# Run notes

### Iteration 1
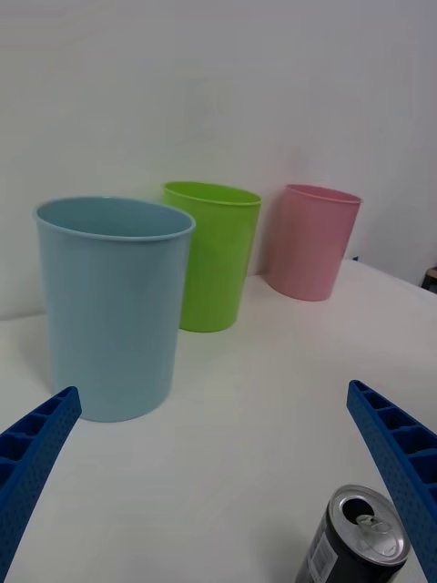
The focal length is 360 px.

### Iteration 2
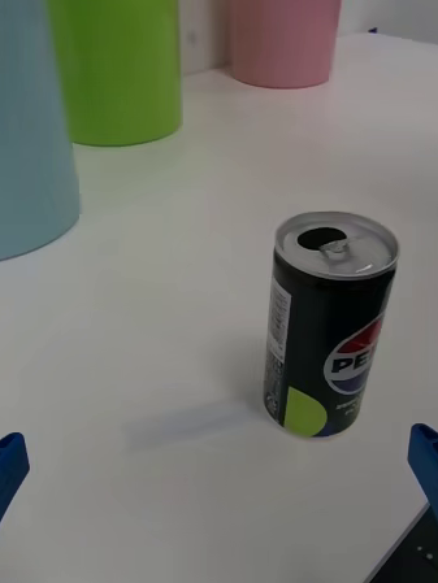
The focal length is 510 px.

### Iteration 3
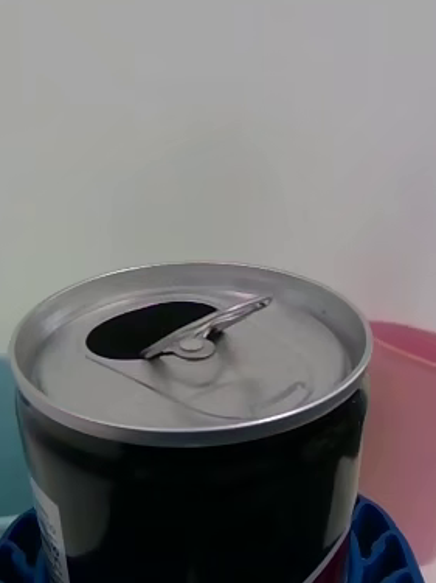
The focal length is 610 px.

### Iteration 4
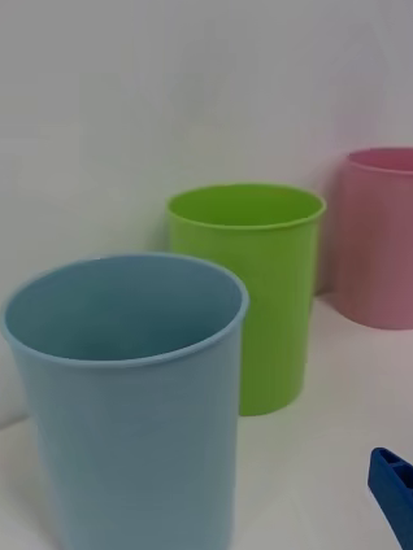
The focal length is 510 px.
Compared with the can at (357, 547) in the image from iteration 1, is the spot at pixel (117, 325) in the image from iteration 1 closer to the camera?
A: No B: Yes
A
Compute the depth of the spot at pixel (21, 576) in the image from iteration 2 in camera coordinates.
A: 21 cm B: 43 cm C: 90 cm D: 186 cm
A
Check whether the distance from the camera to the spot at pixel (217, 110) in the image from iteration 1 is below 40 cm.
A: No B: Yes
A
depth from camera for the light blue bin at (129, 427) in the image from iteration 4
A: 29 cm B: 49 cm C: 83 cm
A
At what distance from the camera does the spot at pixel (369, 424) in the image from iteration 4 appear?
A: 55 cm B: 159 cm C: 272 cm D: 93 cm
A
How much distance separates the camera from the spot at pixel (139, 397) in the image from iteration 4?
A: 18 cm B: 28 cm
B
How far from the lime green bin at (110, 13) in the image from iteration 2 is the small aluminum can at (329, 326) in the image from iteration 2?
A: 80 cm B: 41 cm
B
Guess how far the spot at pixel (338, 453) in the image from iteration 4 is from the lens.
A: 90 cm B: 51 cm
B
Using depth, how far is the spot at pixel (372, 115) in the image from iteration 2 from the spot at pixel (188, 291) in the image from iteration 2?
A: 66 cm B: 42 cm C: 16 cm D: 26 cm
B
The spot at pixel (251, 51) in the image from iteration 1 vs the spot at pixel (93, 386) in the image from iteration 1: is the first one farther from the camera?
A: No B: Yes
B
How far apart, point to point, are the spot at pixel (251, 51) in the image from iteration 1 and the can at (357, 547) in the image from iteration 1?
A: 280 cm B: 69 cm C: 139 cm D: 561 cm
B
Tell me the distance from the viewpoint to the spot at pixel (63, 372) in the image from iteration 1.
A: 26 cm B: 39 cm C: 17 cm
B
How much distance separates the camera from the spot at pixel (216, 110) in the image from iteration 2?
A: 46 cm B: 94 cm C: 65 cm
C
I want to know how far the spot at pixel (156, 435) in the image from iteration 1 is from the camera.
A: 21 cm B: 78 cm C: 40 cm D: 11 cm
C
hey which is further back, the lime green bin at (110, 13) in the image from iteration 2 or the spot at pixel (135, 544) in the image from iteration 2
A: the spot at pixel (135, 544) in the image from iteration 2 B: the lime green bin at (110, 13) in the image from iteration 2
B
